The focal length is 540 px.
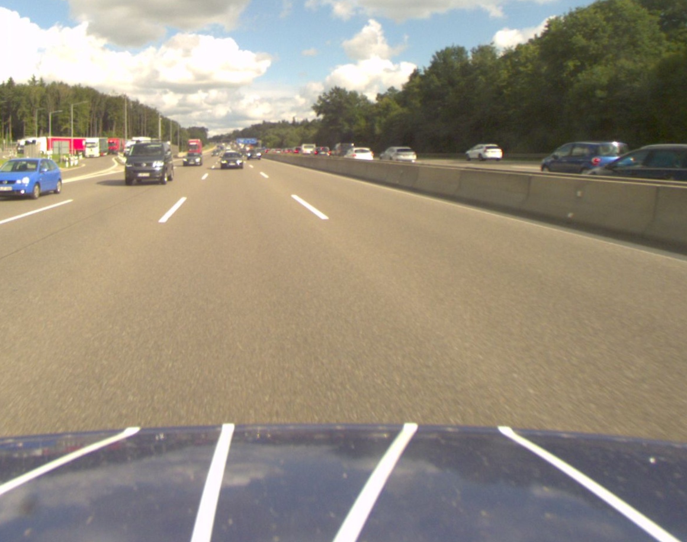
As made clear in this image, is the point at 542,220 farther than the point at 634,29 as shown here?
No

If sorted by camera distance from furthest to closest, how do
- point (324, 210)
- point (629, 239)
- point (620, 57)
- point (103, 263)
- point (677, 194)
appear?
point (620, 57)
point (324, 210)
point (677, 194)
point (629, 239)
point (103, 263)

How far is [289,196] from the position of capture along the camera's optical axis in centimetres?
1807

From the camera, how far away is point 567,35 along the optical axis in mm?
55739

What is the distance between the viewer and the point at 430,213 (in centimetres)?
1354

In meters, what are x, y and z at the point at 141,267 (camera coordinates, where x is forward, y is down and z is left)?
(7.47, -0.02, 2.92)

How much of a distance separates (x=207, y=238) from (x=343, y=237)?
2.51 meters

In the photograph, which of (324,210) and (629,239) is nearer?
(629,239)

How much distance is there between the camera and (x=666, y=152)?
161 feet

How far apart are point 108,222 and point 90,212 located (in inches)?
95.6

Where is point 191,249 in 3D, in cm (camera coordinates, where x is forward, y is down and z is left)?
(878, -32, 257)

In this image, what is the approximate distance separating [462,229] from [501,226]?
759mm

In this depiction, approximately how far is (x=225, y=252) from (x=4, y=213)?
8.80 metres

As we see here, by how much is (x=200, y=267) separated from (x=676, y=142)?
51573 millimetres

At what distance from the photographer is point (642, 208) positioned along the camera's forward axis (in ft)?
31.2

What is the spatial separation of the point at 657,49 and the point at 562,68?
7.94m

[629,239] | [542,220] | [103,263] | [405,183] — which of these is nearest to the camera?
[103,263]

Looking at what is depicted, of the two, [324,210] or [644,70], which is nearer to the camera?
[324,210]

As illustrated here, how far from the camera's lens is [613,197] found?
10.2m

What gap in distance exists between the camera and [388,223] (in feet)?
38.5

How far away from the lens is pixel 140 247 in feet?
29.2

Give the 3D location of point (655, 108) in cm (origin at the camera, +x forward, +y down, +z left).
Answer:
(4790, -1354, -2435)

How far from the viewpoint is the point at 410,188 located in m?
19.5
